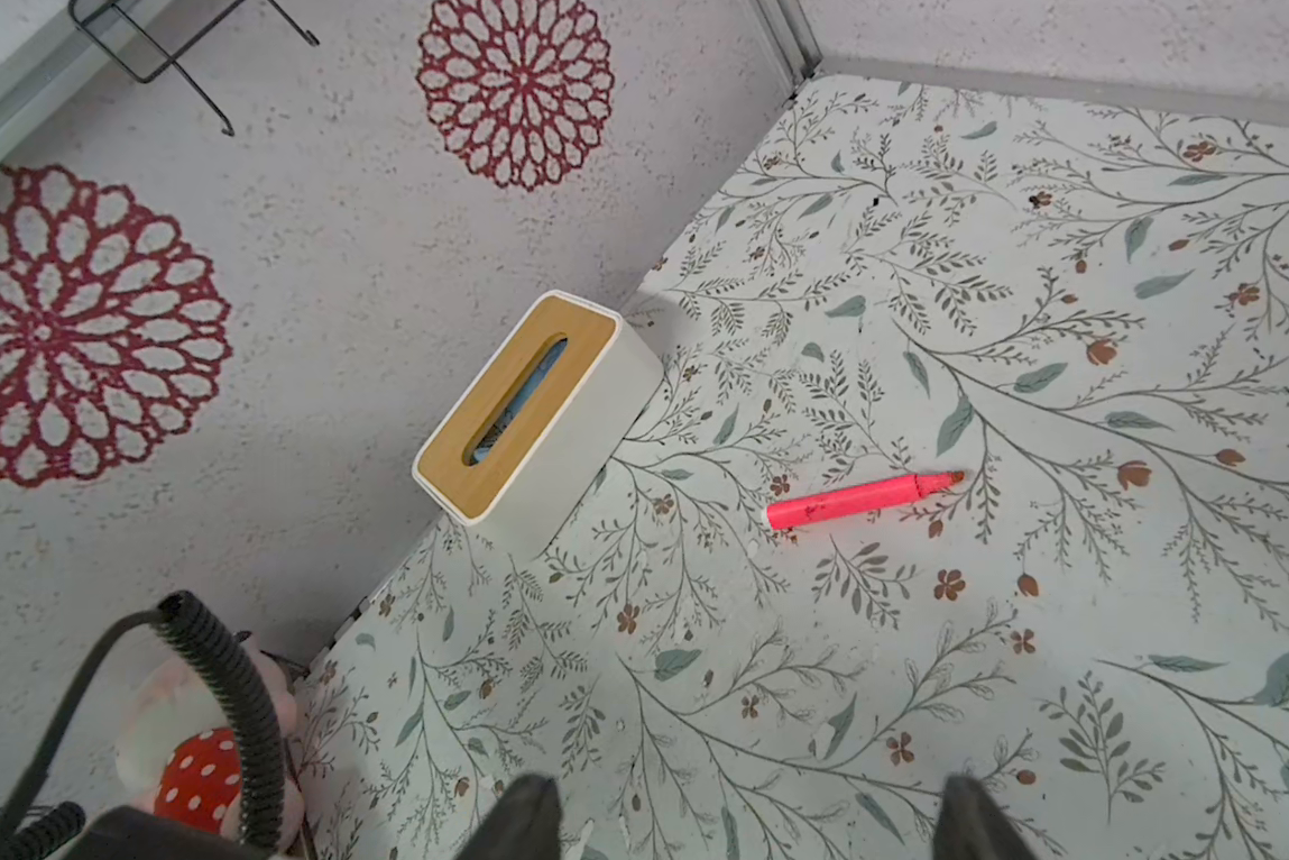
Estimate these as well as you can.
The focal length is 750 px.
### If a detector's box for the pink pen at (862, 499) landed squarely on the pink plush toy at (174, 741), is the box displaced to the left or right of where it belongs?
Left.

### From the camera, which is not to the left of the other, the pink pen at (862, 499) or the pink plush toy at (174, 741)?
The pink pen.

